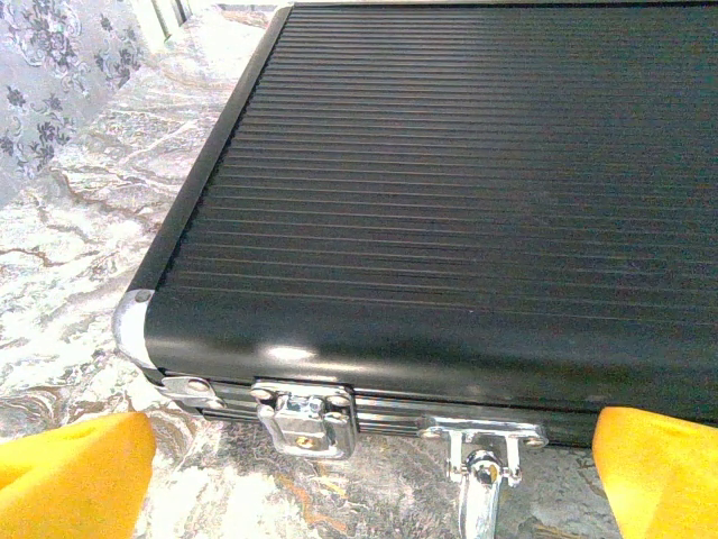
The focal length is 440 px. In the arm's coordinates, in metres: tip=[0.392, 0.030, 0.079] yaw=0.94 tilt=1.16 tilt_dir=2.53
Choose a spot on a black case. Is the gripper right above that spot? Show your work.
Black case: at (449, 203)
Where the gripper would land: (376, 506)
Offset right in the image ≈ 0.024 m
Offset up in the image ≈ 0.064 m
Image right, in the arm's axes = (cos(yaw), sin(yaw)) = (cos(0.94), sin(0.94)) = (0.590, 0.808)
Image up, in the arm's axes = (-sin(yaw), cos(yaw)) = (-0.808, 0.590)
Move = offset right · image right + offset up · image up = 0.024 · (0.590, 0.808) + 0.064 · (-0.808, 0.590) = (-0.038, 0.057) m
Goal = tip + move = (0.392, 0.030) + (-0.038, 0.057) = (0.354, 0.087) m
Length of the move = √((-0.038)² + 0.057²) = 0.069 m
Lined up (within 0.02 m)? 0.069 ≥ 0.02, so no
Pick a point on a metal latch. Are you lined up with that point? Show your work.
Metal latch: at (304, 419)
Where the gripper would land: (376, 506)
Offset right in the image ≈ -0.018 m
Offset up in the image ≈ 0.011 m
Image right, in the arm's axes = (cos(yaw), sin(yaw)) = (cos(0.94), sin(0.94)) = (0.590, 0.808)
Image up, in the arm's axes = (-sin(yaw), cos(yaw)) = (-0.808, 0.590)
Move = offset right · image right + offset up · image up = -0.018 · (0.590, 0.808) + 0.011 · (-0.808, 0.590) = (-0.020, -0.008) m
Goal = tip + move = (0.392, 0.030) + (-0.020, -0.008) = (0.372, 0.022) m
Length of the move = √((-0.020)² + (-0.008)²) = 0.022 m
Lined up (within 0.02 m)? 0.022 ≥ 0.02, so no
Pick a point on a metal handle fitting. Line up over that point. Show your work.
Metal handle fitting: at (481, 466)
Where the gripper would land: (376, 506)
Offset right in the image ≈ 0.028 m
Offset up in the image ≈ 0.002 m
Image right, in the arm's axes = (cos(yaw), sin(yaw)) = (cos(0.94), sin(0.94)) = (0.590, 0.808)
Image up, in the arm's axes = (-sin(yaw), cos(yaw)) = (-0.808, 0.590)
Move = offset right · image right + offset up · image up = 0.028 · (0.590, 0.808) + 0.002 · (-0.808, 0.590) = (0.015, 0.024) m
Goal = tip + move = (0.392, 0.030) + (0.015, 0.024) = (0.407, 0.054) m
Length of the move = √(0.015² + 0.024²) = 0.028 m
Lined up before the move (within 0.02 m)? 0.028 ≥ 0.02, so no
